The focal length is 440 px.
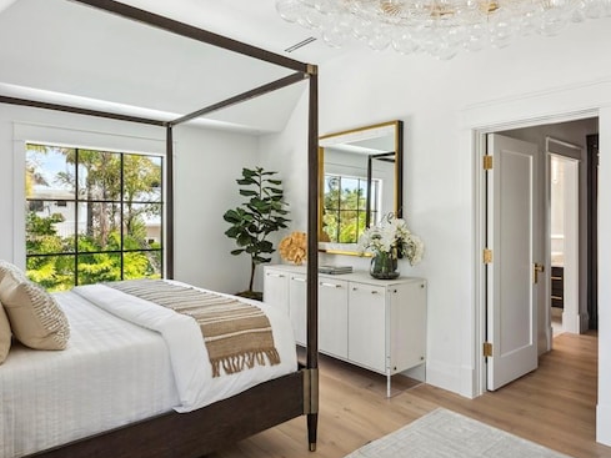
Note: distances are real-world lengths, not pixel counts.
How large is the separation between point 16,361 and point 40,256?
8.58 feet

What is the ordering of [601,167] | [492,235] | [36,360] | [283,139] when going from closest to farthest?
[36,360], [601,167], [492,235], [283,139]

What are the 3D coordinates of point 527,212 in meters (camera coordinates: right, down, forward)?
(1.84, -0.14, 3.83)

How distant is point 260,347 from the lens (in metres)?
2.27

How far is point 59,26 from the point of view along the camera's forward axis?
3.00 m

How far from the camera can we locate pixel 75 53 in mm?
3217

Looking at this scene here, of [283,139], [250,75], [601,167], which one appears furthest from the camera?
[283,139]

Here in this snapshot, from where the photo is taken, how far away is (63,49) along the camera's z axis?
10.3 ft

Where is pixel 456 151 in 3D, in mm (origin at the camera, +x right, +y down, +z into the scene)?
(1124, -582, 3402)

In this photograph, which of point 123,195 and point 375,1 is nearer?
point 375,1

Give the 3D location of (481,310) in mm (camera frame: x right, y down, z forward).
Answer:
(1298, 600, 3414)

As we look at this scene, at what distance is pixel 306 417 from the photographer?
2733mm

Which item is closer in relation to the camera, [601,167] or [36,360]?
[36,360]

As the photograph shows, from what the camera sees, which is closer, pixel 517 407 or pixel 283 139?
pixel 517 407

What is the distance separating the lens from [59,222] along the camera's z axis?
13.0 feet

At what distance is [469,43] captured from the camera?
219 centimetres

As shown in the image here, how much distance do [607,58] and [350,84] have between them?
6.43 ft

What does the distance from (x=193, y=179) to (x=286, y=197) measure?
3.48 feet

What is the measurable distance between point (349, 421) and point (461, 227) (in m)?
1.60

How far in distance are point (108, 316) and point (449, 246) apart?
2.46 metres

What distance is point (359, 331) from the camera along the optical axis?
3513 mm

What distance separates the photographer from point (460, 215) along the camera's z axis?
339 cm

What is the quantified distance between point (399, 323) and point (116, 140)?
3.11 meters
